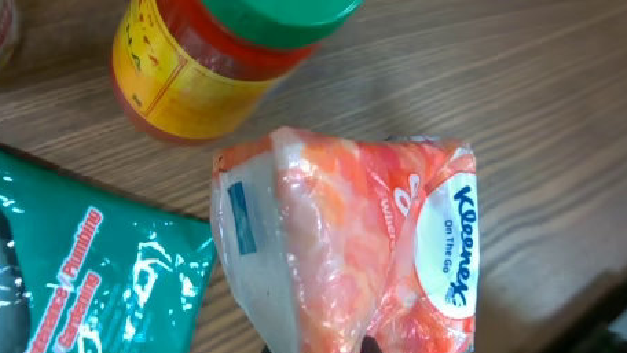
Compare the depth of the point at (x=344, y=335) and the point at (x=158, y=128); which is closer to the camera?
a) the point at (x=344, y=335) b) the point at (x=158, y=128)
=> a)
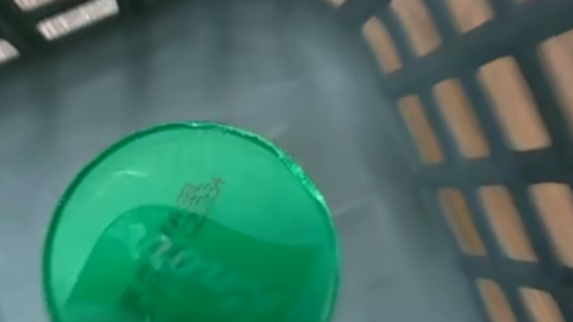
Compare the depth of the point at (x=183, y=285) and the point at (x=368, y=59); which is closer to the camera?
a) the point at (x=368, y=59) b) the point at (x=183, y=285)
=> b)
